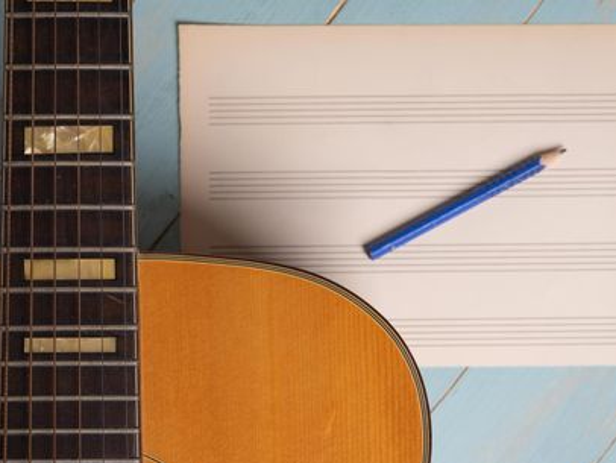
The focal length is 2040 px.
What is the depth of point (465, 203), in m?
0.926
